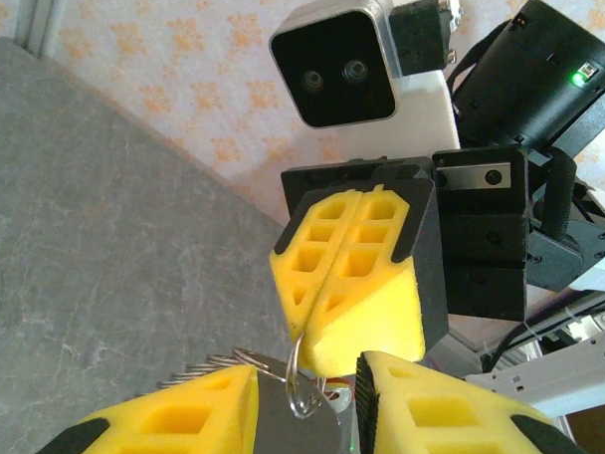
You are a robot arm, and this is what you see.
What's the camera's distance to pixel (39, 55) in mm?
Answer: 619 millimetres
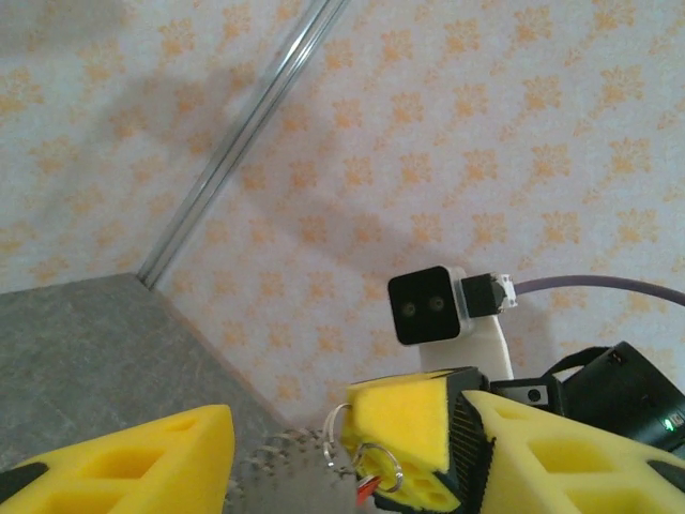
What's the camera's distance to pixel (32, 405) in mm?
Answer: 473 millimetres
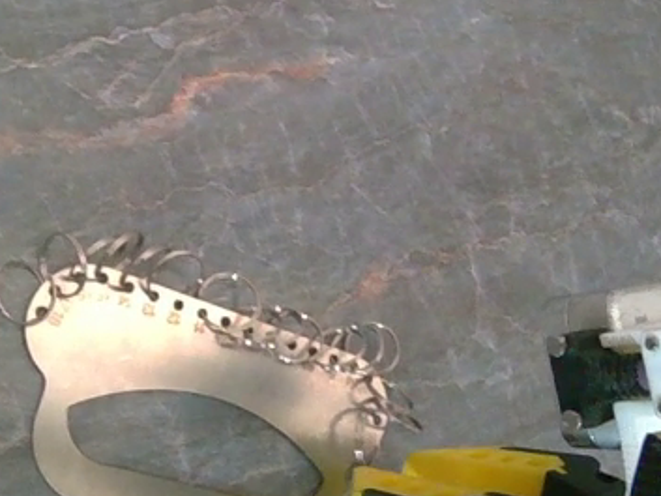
What's the camera's distance to pixel (236, 191) in mm?
Answer: 298 millimetres
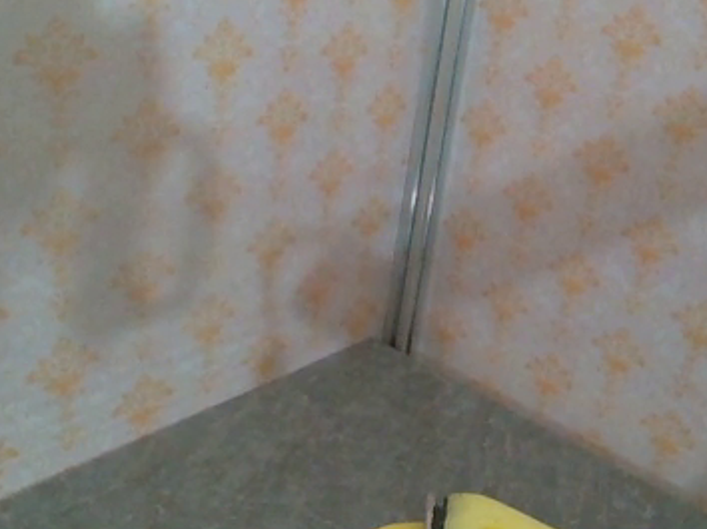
What's the camera's distance to pixel (566, 526) in mm?
Answer: 684 millimetres
